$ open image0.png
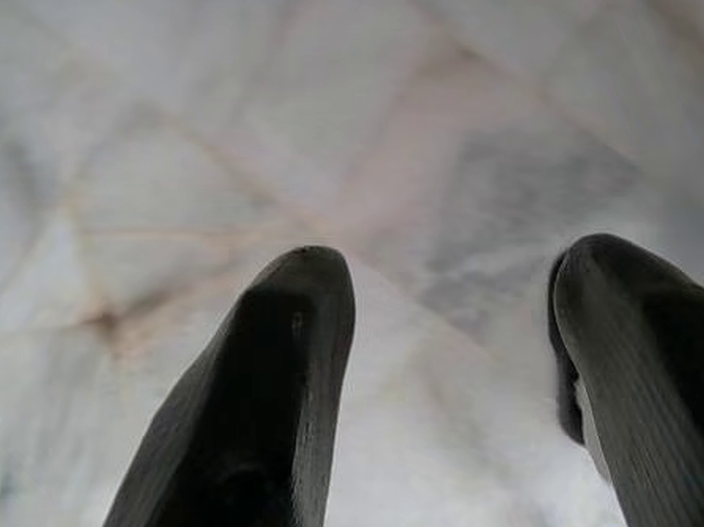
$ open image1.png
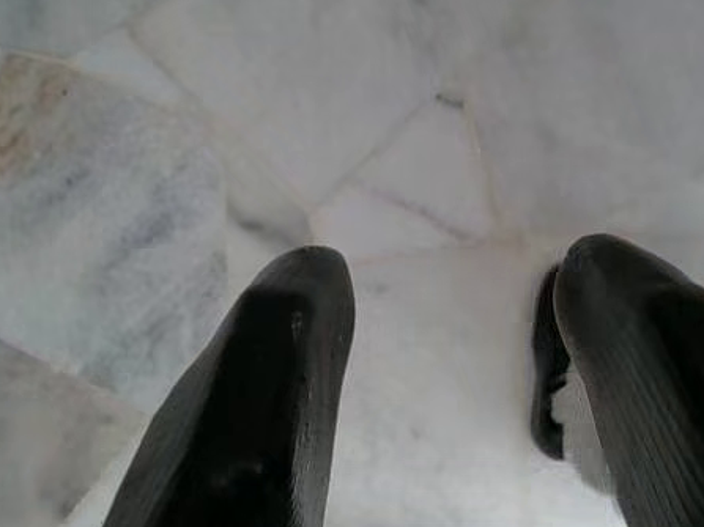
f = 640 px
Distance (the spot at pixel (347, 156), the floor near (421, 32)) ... 0.16 meters
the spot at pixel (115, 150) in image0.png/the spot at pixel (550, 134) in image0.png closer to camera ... the spot at pixel (550, 134) in image0.png
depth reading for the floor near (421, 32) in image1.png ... 0.70 meters
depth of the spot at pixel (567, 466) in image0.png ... 0.65 meters
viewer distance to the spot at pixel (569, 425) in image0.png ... 0.65 meters
